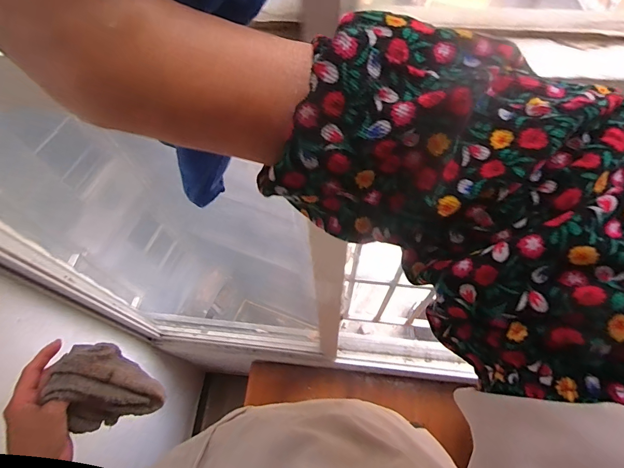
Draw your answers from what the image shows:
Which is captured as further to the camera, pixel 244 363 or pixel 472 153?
pixel 244 363

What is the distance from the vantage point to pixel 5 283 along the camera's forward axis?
74.7 cm

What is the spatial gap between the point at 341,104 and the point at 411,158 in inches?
1.42

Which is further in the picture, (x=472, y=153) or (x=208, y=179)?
(x=208, y=179)

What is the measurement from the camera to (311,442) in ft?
0.794

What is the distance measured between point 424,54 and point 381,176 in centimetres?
4.6

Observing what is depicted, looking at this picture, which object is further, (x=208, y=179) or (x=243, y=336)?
(x=243, y=336)

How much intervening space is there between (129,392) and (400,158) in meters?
0.470

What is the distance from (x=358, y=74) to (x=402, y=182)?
4.6cm

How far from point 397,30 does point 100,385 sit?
0.468 metres

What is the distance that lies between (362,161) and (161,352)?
55.16 inches

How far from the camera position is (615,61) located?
0.749 ft

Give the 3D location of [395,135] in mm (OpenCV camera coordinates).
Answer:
(30, -35, 132)

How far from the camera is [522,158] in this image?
5.27 inches

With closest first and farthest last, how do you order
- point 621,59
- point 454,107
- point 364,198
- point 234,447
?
point 454,107, point 364,198, point 621,59, point 234,447

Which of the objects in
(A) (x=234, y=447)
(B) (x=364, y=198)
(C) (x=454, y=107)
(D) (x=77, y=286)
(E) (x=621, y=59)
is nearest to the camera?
(C) (x=454, y=107)

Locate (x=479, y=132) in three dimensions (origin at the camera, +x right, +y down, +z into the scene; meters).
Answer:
(0.065, -0.039, 0.143)

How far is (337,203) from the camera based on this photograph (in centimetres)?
16.8

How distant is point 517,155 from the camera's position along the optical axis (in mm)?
135

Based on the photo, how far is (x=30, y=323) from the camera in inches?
32.04

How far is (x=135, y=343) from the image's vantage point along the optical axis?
1243mm

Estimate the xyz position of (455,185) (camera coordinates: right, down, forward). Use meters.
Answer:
(0.056, -0.019, 0.144)

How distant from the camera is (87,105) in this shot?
0.161 metres
